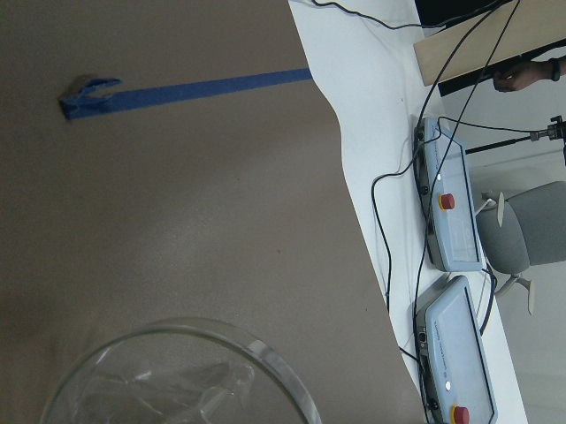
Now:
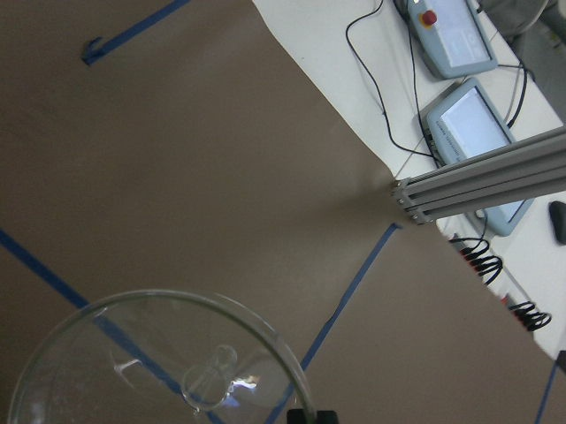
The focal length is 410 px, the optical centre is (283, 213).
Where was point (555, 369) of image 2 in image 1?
out of view
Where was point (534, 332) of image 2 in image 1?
out of view
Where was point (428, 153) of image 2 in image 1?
[415, 355]
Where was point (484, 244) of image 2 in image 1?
out of view
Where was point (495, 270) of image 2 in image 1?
out of view
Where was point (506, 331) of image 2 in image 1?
out of view
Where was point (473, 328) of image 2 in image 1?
out of view
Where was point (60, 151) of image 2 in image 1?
out of view
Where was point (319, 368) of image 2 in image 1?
out of view
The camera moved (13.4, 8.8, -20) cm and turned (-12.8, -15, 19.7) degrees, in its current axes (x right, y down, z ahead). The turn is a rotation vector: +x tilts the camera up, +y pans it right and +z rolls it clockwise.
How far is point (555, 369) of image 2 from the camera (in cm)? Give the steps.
Same point in image 1: out of view, so can't triangulate
Estimated depth ~ 76.1 cm
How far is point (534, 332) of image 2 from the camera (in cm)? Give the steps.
Same point in image 1: out of view, so can't triangulate
Estimated depth ~ 77.4 cm
